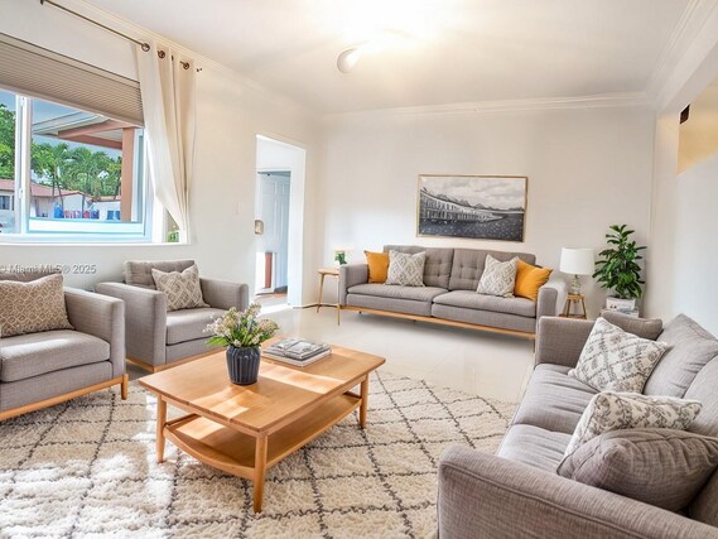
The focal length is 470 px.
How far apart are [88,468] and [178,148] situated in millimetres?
2846

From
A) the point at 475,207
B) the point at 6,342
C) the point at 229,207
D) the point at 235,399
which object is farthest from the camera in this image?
the point at 475,207

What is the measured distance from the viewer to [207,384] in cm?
213

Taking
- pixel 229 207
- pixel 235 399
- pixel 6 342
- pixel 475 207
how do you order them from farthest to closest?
1. pixel 475 207
2. pixel 229 207
3. pixel 6 342
4. pixel 235 399

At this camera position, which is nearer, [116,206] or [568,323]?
[568,323]

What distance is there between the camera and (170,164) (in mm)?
3978

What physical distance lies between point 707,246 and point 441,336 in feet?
7.91

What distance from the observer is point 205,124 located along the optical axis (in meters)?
4.42

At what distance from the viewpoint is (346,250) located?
20.7 ft

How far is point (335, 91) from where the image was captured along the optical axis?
520 cm

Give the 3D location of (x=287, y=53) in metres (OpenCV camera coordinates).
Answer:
(-0.63, -1.88, 4.07)

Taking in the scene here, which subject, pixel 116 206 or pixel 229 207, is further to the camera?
pixel 229 207

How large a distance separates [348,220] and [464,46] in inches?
117

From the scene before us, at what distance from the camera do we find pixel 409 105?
5711mm

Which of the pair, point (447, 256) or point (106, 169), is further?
point (447, 256)

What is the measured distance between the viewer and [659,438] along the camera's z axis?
3.68 feet

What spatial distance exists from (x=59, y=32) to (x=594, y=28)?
12.5 feet

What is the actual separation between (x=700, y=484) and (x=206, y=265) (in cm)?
414

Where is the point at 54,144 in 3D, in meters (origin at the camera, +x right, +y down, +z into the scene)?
(-2.27, -0.93, 3.42)

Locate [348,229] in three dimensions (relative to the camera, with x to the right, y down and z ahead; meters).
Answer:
(-0.14, -0.55, 6.37)

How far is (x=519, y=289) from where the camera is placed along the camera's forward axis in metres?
4.88

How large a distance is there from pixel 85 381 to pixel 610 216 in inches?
199

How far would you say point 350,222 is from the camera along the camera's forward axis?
20.8ft
